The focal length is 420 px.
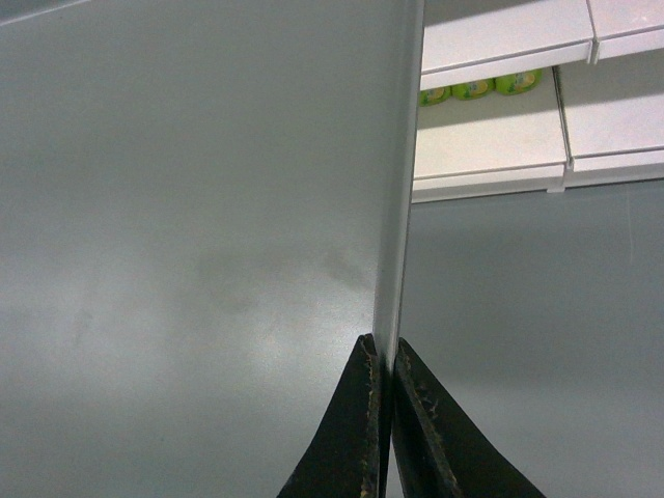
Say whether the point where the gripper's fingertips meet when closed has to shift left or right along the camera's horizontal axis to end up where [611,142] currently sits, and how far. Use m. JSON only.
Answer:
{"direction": "right", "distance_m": 0.549}

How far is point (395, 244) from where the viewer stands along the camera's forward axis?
0.105 m

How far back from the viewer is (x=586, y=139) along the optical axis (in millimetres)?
863

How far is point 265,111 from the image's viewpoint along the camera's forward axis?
136 millimetres

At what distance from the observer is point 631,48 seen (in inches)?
26.16

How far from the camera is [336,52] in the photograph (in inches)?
5.24

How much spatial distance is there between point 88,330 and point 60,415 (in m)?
0.027

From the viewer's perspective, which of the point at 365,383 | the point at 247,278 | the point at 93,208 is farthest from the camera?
the point at 93,208

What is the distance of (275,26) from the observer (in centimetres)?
15.1

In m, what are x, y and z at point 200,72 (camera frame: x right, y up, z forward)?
(-0.051, 0.068, 0.152)

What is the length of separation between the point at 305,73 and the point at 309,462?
0.117 metres

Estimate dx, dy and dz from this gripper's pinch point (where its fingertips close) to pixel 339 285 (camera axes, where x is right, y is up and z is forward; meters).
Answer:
(-0.009, 0.015, 0.010)

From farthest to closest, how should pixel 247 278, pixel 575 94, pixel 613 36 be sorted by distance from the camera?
pixel 575 94 → pixel 613 36 → pixel 247 278

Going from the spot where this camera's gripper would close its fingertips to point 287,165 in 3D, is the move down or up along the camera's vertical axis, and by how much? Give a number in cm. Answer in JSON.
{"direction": "up", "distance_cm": 5.1}

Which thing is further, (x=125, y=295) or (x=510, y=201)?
(x=510, y=201)

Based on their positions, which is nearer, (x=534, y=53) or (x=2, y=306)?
(x=2, y=306)

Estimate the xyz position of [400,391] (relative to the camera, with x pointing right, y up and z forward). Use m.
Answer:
(0.012, -0.026, 0.080)

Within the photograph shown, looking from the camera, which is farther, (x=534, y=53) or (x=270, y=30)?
(x=534, y=53)

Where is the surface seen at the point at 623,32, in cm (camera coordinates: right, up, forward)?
(45.4, 35.9, 66.2)

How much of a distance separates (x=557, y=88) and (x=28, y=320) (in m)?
1.065

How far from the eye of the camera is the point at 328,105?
0.420ft

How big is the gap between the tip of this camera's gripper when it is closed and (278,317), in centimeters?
3.0

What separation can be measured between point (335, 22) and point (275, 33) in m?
0.025

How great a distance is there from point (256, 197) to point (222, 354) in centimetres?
4.8

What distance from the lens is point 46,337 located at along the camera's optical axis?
0.454 feet

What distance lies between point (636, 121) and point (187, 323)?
101.5 centimetres

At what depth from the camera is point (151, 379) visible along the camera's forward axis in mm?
121
